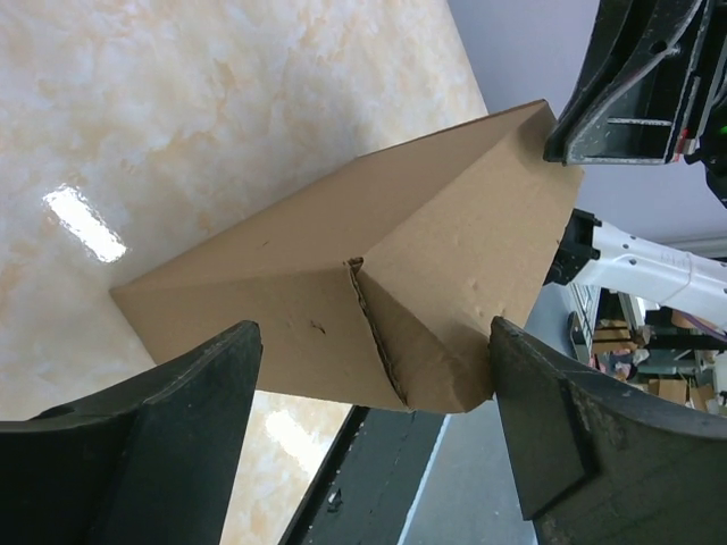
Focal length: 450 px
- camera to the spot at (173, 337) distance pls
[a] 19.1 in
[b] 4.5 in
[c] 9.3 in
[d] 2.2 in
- [c]
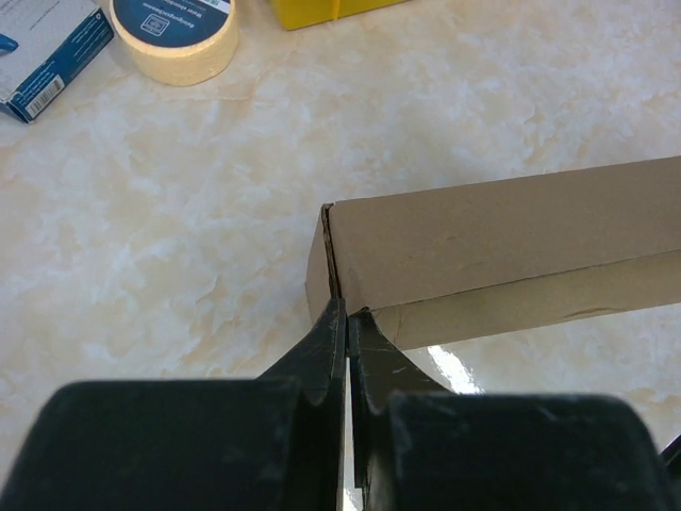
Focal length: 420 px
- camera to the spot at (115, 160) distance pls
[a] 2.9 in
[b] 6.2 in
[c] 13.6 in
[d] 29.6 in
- [c]
